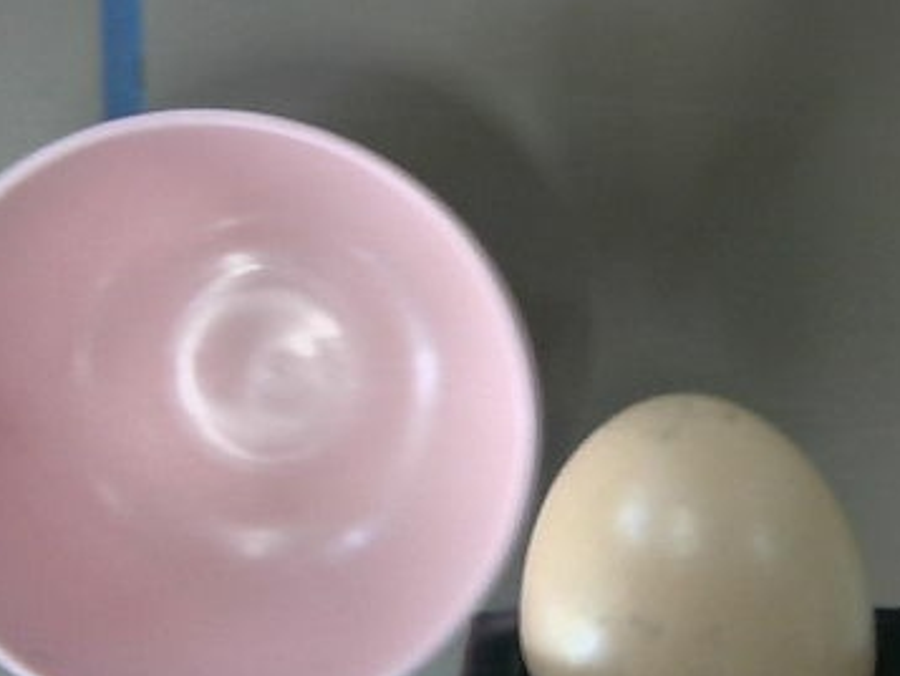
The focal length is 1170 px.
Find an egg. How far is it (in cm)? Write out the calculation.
Pixel: (697, 611)
Edges: (520, 628), (871, 628)
Span in pixels = 871 - 520 = 351 px
True span ≈ 4.2 cm
Depth = focal length · true span / span in pixels = 1170 · 4.2 / 351 = 14.0 cm
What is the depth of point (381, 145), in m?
0.281
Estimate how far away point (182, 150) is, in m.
0.228
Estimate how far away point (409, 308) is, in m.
0.278
